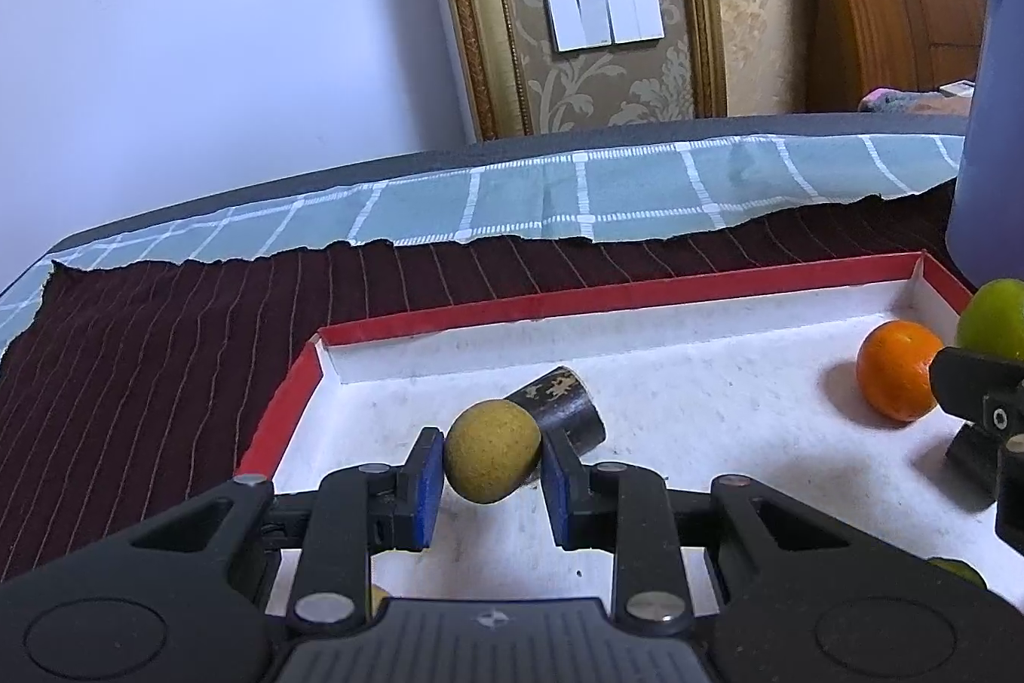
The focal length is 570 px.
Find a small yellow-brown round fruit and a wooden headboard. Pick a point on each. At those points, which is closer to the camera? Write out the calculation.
Small yellow-brown round fruit: at (495, 438), depth ≈ 14.1 cm
Wooden headboard: at (901, 10), depth ≈ 72.5 cm
Comparison: 14.1 < 72.5
Closer to the camera: small yellow-brown round fruit
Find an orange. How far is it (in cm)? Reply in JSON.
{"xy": [896, 353], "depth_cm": 18.2}
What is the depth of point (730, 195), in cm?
38.7
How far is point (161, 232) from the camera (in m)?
0.555
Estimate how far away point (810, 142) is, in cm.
43.3
